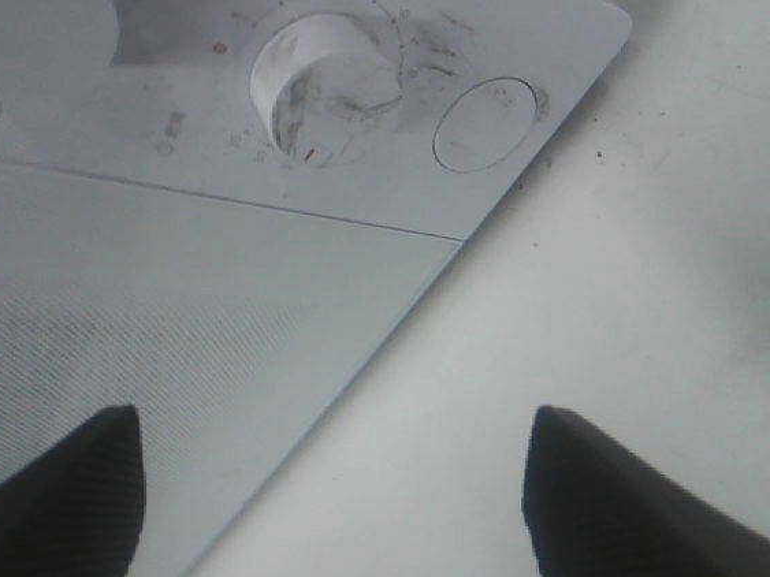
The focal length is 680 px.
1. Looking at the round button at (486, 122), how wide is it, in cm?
3.5 centimeters
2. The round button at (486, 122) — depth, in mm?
216 millimeters
